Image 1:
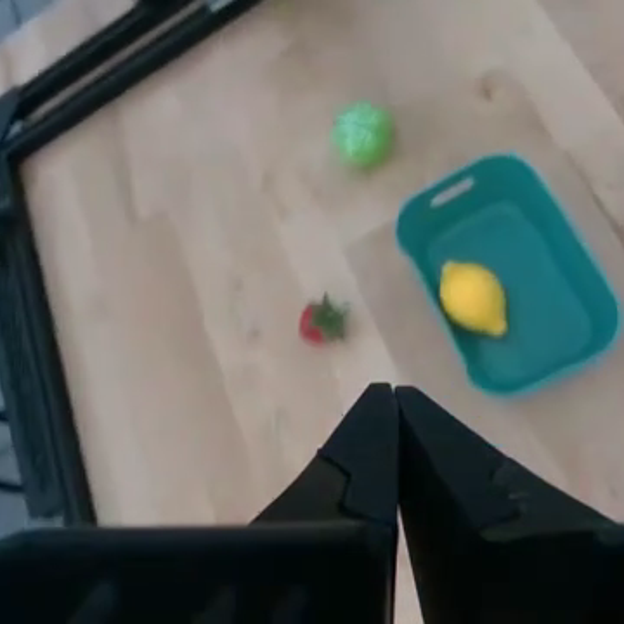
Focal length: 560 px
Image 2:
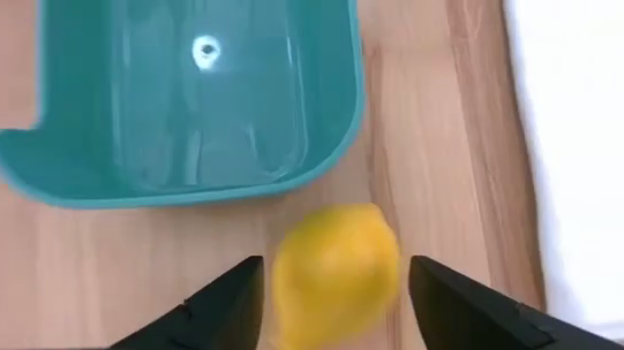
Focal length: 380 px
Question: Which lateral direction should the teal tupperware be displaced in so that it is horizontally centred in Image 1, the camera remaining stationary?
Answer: left

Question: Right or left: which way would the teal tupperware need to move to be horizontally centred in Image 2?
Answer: right

